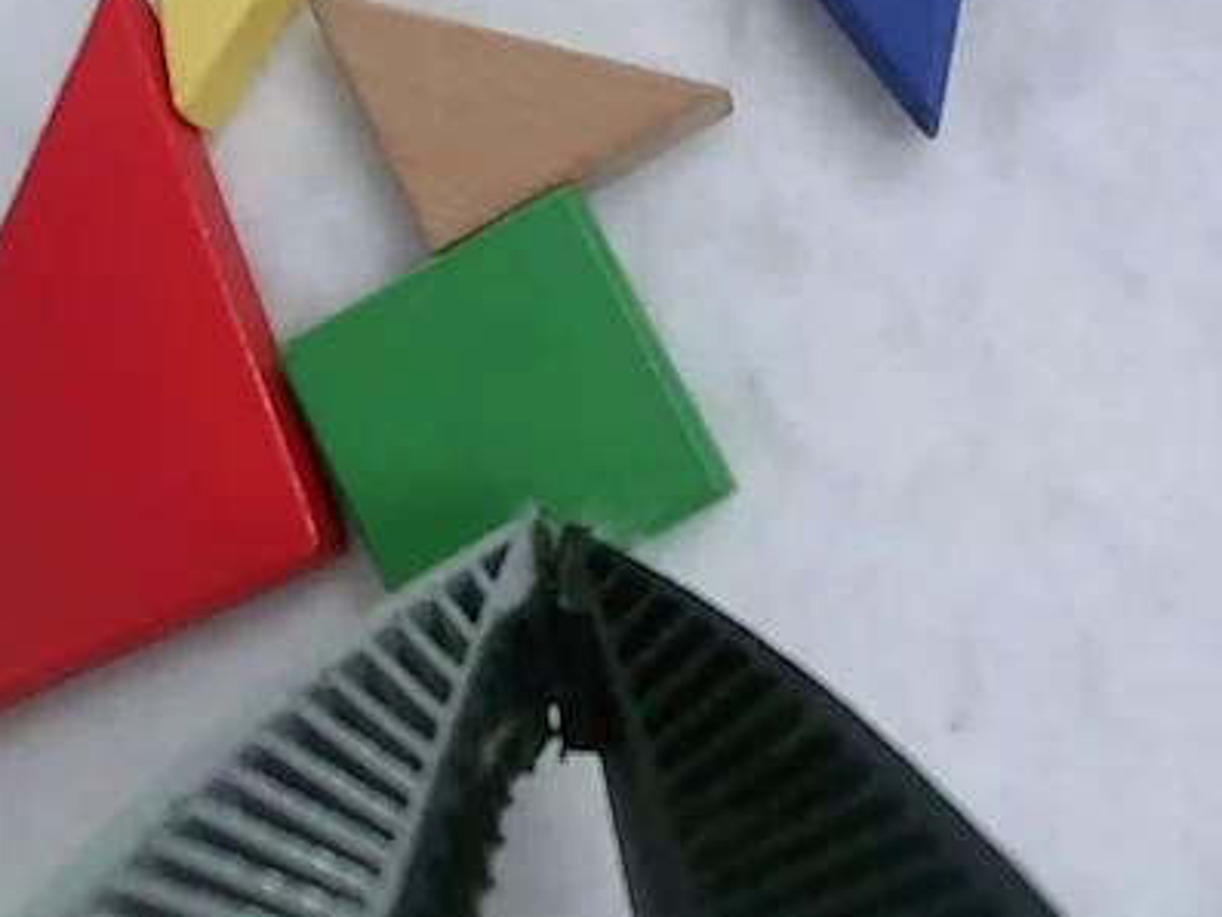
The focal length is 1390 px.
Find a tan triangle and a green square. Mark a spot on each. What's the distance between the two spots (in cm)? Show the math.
Tan triangle: pixel (490, 121), depth ≈ 13.1 cm
Green square: pixel (503, 383), depth ≈ 12.5 cm
Difference across the image ≈ 2.5 cm
Depth difference = 13.1 − 12.5 = 0.6 cm
Straight-line distance = √(difference across the image² + depth difference²) = √(2.5² + 0.6²) = 2.6 cm
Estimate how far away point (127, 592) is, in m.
0.130
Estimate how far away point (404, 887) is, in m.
0.084
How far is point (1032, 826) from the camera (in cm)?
12.1
